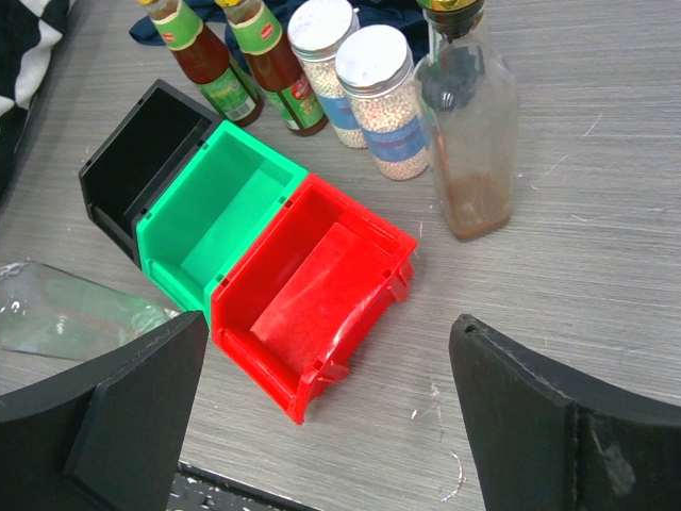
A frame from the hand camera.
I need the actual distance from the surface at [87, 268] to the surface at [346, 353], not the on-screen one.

about 36.2 centimeters

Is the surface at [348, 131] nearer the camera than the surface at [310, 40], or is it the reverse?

the surface at [310, 40]

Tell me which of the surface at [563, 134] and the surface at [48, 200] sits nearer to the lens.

the surface at [563, 134]

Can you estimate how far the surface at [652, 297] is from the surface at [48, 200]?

about 70.5 centimeters

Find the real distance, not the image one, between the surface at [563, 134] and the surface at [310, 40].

about 25.1 centimeters

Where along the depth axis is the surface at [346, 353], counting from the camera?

about 39.2 centimeters

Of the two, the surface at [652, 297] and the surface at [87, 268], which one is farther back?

the surface at [87, 268]

